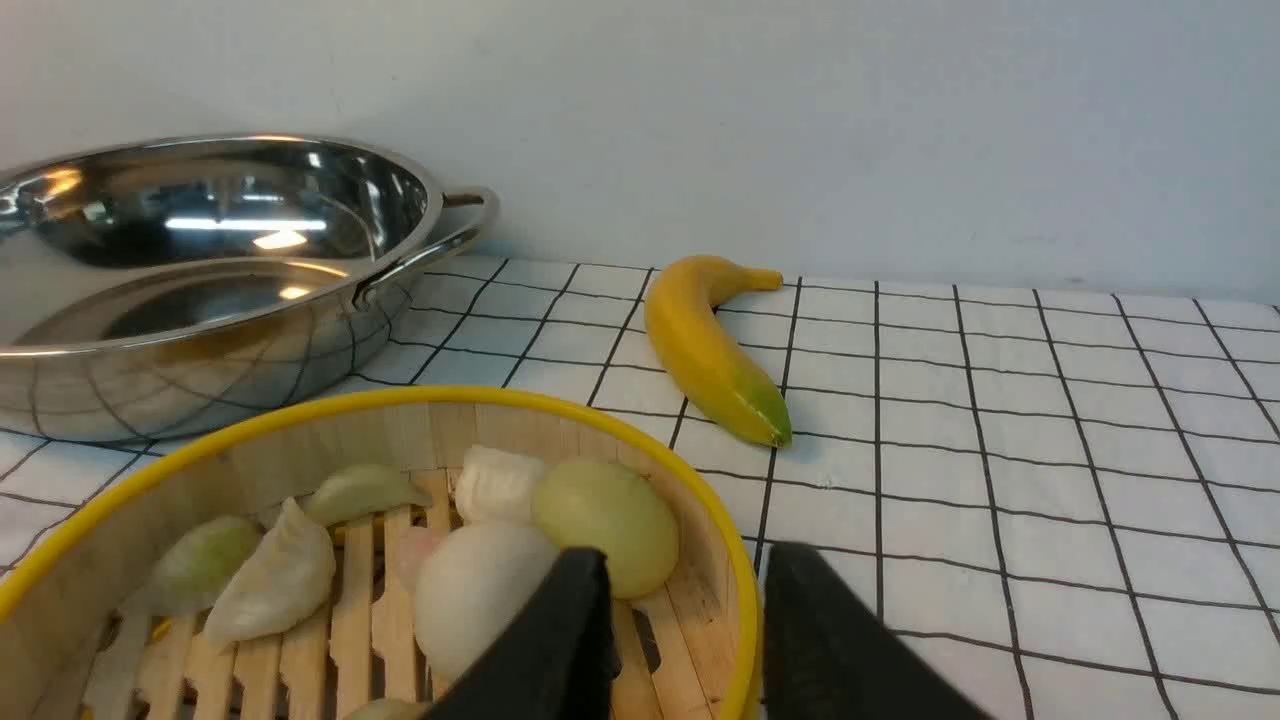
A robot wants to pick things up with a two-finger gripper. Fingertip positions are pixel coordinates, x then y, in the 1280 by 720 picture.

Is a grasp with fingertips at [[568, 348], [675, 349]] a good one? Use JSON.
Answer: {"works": false, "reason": "finger_hits_object"}

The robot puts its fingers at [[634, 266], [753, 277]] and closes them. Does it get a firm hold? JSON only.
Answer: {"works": false, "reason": "slips"}

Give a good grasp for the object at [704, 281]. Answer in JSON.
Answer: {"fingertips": [[623, 358], [734, 330]]}

